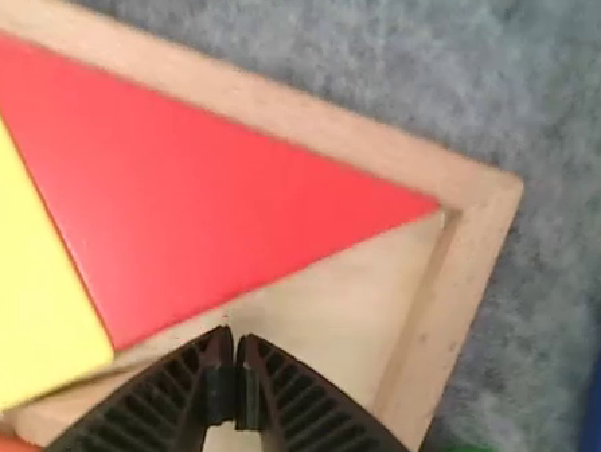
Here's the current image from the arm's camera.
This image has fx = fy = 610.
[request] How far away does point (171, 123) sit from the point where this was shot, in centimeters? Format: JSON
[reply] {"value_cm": 12.2}
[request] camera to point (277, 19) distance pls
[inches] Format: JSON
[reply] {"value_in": 5.1}
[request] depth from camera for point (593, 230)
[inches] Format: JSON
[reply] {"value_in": 5.5}
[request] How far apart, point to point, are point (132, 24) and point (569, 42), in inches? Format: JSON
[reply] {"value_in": 3.6}
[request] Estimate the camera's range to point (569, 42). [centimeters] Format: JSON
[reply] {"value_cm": 13.7}
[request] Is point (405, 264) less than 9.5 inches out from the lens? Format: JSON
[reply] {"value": true}
